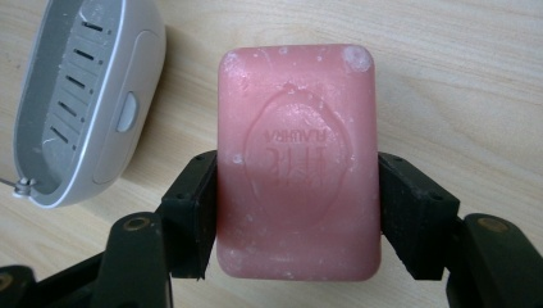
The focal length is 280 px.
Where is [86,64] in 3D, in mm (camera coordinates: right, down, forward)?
(-106, -51, 158)

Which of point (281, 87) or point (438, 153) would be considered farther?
point (438, 153)

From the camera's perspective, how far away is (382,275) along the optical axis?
14.6 centimetres

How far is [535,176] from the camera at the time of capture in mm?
127

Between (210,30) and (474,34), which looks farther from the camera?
(210,30)

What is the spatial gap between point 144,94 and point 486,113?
168 millimetres

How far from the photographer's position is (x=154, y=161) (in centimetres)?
18.1

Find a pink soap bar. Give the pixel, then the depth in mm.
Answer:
[297,159], 74 mm

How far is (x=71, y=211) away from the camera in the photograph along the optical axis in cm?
20.2

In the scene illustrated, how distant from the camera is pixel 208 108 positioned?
6.70 inches

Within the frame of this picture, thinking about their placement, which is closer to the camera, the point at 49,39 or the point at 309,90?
the point at 309,90

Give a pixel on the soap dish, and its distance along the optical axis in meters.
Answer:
(82,96), 0.157 meters

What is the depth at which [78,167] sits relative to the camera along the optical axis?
0.128m

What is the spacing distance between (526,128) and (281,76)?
12.6 centimetres

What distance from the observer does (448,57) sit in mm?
135

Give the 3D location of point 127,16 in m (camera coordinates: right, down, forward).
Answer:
(-0.063, -0.060, 0.121)

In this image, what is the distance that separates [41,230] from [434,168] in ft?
0.890

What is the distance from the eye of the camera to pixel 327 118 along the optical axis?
0.074m

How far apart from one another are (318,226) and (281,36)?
0.391 ft
